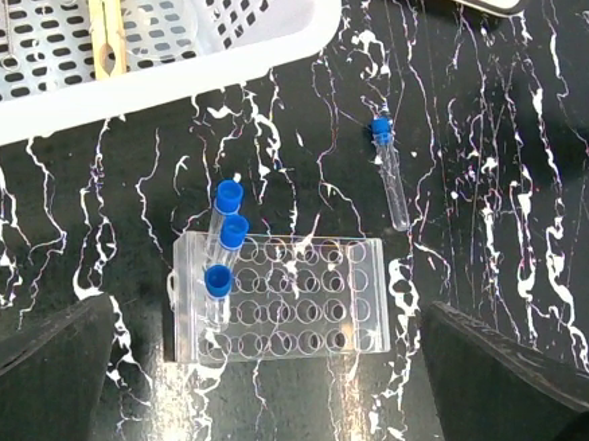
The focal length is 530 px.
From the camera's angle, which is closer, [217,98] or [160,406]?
[160,406]

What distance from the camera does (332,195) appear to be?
388 mm

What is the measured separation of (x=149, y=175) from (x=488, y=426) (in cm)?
27.3

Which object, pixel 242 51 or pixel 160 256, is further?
pixel 160 256

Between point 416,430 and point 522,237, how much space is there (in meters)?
0.20

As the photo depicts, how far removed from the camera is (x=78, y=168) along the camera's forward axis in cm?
31.5

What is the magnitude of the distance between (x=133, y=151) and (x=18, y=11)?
0.352ft

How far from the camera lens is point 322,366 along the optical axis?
1.158 feet

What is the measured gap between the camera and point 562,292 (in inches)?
18.38

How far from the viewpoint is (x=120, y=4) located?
34.4 centimetres

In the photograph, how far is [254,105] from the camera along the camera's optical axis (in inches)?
14.85

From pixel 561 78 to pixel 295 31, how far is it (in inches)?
14.26

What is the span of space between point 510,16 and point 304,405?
419 millimetres

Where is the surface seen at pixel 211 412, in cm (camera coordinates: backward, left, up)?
(-31.4, 5.1, -11.7)

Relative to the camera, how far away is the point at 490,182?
45.9 cm

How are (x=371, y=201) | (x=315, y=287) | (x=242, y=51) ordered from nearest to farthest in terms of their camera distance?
1. (x=242, y=51)
2. (x=315, y=287)
3. (x=371, y=201)

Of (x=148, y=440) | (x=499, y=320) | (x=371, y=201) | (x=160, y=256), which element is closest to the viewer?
(x=148, y=440)

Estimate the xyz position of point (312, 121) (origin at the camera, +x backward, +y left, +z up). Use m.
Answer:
(-0.395, -0.013, 0.073)

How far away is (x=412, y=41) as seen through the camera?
458mm

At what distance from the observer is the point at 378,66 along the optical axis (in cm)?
43.5

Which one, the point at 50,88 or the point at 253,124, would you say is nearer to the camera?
the point at 50,88

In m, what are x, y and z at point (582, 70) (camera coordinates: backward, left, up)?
(-0.551, -0.296, 0.154)

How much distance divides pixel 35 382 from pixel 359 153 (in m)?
0.34
